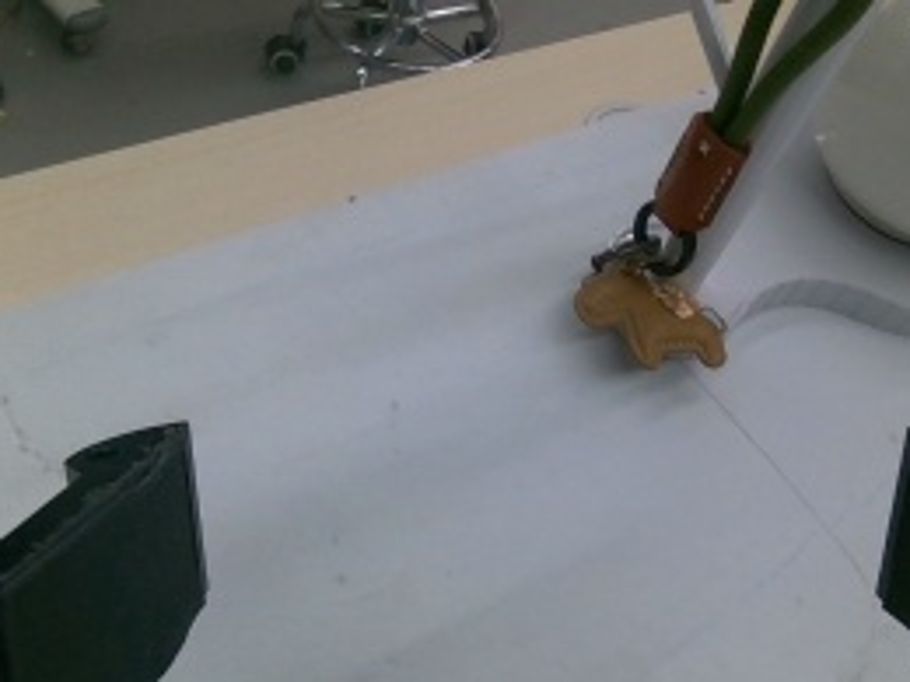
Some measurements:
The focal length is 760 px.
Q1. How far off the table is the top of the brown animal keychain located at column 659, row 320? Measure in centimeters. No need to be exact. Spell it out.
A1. two centimetres

